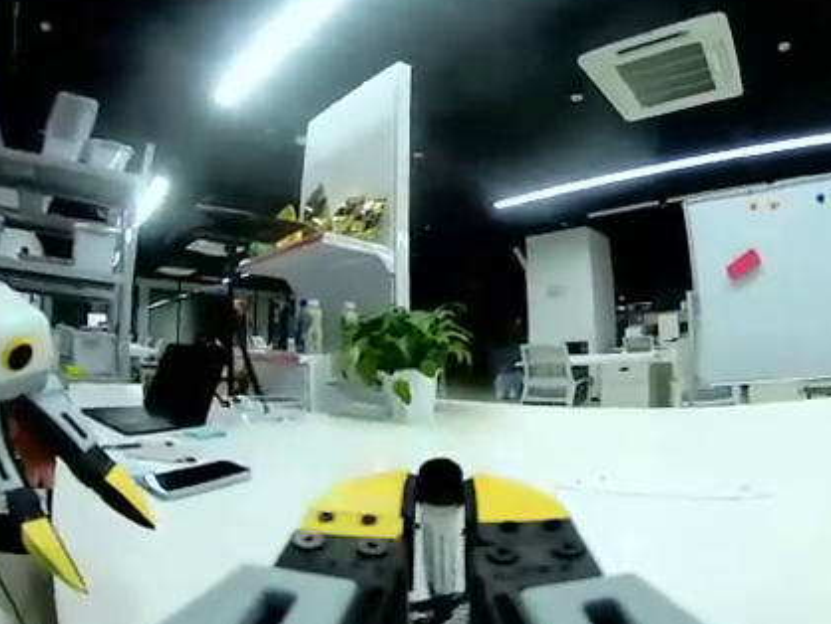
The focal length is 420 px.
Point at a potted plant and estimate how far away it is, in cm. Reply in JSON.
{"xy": [410, 354], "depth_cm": 103.2}
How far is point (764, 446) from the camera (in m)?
0.494
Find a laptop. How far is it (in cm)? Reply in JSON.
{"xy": [179, 386], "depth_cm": 90.2}
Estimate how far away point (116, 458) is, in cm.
46.7
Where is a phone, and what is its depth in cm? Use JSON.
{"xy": [195, 479], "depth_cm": 44.3}
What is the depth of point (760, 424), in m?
0.628
